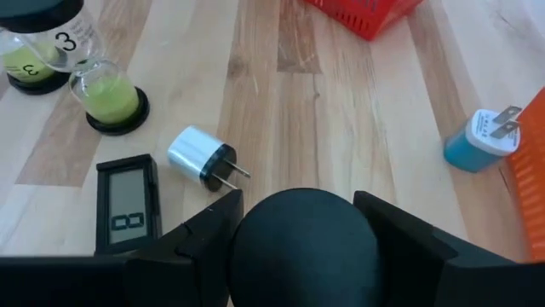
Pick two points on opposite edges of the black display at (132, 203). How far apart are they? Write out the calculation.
True size ~ 3.6 cm
Opposite edges: (97, 206), (157, 201)
Size in pixels = sqrt((157 - 97)**2 + (206 - 201)**2) = 60 px
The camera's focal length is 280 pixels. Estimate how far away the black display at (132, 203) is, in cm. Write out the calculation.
Depth = focal length * true size / size in pixels = 280 * 3.6 / 60 = 16.8 cm
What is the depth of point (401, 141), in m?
0.215
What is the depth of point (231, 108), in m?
0.225
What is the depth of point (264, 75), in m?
0.242
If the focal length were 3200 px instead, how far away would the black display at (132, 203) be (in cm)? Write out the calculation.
Depth = focal length * true size / size in pixels = 3200 * 3.6 / 60 = 192.0 cm
